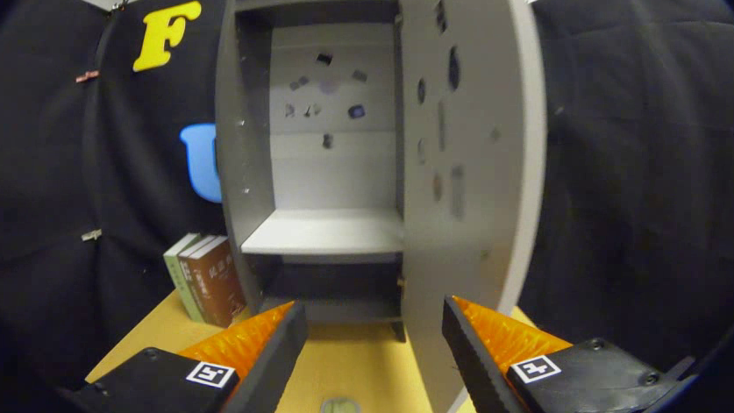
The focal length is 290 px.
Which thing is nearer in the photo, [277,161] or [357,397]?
[357,397]

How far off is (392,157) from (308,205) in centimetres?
7.3

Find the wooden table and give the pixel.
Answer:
[368, 374]

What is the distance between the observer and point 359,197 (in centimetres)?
20.8

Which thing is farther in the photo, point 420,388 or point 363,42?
point 363,42

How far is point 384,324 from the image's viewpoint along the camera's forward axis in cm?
17.7

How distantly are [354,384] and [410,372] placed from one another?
32 mm

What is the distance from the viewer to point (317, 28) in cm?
17.1

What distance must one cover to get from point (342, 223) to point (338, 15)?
0.16 meters

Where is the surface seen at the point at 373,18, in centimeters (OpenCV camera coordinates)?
(0.3, -15.0, 16.1)

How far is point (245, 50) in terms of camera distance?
0.450 ft

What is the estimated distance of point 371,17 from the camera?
0.518ft

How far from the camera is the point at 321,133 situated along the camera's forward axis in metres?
0.20

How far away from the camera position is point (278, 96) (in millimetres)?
186

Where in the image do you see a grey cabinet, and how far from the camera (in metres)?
(245, 146), 0.153 metres

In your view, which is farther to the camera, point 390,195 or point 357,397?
point 390,195

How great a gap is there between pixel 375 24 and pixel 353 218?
16.4 cm

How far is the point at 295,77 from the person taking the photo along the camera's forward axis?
183 millimetres

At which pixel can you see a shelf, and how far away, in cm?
[329,232], 15.8 cm

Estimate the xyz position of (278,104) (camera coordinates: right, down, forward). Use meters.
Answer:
(-0.065, -0.083, 0.188)
